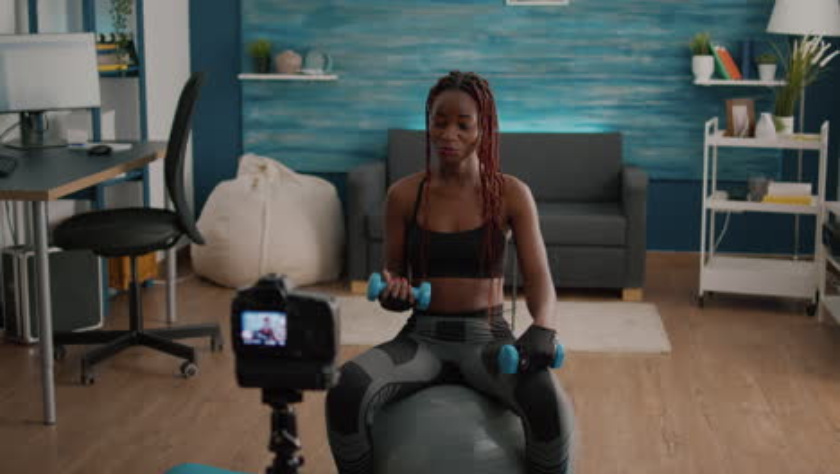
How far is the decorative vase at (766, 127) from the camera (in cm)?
501.6
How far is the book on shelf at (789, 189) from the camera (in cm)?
503.7
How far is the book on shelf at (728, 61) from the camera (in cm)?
568.4
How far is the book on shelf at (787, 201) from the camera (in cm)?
500.4
